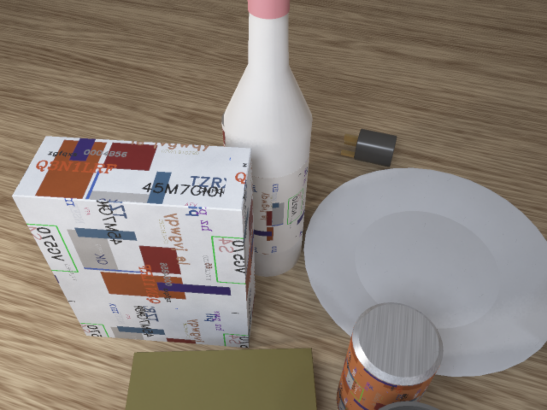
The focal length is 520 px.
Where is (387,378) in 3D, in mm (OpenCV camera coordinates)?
(79, 121, 358)

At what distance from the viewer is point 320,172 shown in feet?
2.18

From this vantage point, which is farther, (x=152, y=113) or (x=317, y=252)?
(x=152, y=113)

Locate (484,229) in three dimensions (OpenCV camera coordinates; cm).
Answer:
(24.2, 2.8, 59.5)

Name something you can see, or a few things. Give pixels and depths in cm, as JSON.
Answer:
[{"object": "box", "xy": [147, 237], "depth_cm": 38.1}, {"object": "can", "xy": [389, 358], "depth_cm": 36.6}, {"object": "bottle", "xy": [272, 137], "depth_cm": 41.6}, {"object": "plug", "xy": [371, 147], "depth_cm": 65.0}]

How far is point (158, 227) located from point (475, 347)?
12.70 inches

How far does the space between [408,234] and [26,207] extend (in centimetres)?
40.1

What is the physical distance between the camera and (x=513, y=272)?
1.819 feet

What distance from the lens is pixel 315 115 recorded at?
74.3 cm

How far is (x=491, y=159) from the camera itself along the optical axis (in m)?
0.69

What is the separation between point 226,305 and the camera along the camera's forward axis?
44.4 cm

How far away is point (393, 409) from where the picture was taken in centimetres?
35.3

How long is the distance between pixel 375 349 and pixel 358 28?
68.2 centimetres

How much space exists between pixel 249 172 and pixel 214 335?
0.18 meters

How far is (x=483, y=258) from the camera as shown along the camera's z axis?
0.57m

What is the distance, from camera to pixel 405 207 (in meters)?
0.62

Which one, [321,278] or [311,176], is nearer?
[321,278]

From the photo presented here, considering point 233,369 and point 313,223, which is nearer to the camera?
point 233,369
